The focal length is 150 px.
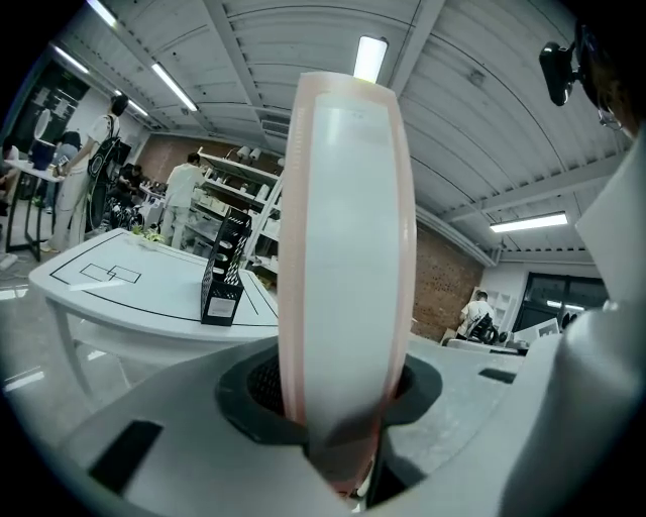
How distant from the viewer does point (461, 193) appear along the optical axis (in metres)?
1.936

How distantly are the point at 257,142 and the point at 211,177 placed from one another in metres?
1.425

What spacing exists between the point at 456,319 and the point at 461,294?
64.6 centimetres

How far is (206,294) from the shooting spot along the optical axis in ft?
1.100

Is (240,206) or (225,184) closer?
(225,184)

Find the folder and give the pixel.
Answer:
[347,252]

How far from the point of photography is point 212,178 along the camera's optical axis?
232.3 centimetres

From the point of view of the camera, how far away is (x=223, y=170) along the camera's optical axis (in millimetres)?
2648

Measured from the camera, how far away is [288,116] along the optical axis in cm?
206.2

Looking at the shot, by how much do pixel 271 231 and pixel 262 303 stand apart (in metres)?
1.774

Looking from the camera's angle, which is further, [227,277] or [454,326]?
[454,326]

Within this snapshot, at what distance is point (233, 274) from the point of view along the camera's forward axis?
18.91 inches

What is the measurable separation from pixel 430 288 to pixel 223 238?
12.291ft

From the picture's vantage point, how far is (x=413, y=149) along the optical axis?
5.802 ft

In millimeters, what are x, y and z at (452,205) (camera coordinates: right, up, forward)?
(2491, 1006, 2371)

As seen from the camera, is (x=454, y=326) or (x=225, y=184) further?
(x=454, y=326)

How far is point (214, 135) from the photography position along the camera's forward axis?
277.8 centimetres

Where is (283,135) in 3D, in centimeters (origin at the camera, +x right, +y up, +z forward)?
(-71.9, 210.7, 218.9)
